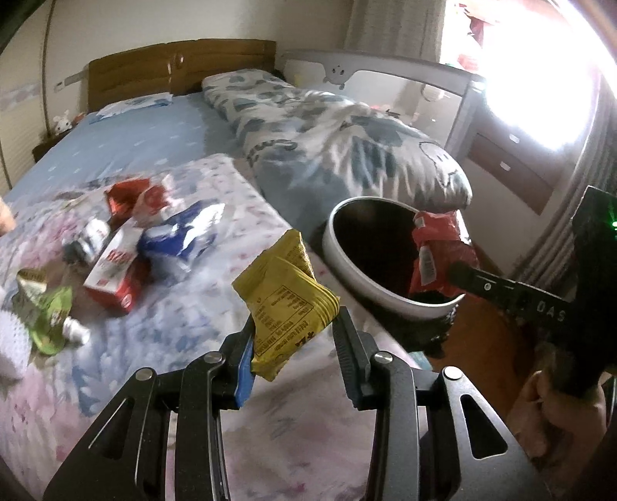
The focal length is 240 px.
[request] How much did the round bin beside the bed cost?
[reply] The photo doesn't show what the bin cost.
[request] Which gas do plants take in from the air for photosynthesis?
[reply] Carbon dioxide
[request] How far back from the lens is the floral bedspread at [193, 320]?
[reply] Approximately 18.3 cm.
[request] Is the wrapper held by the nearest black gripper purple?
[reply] No, it's yellow.
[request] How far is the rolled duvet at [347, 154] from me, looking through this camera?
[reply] Roughly 43.8 cm from the viewpoint.
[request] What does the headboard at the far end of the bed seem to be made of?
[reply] Brown wood
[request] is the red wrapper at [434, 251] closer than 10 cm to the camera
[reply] no
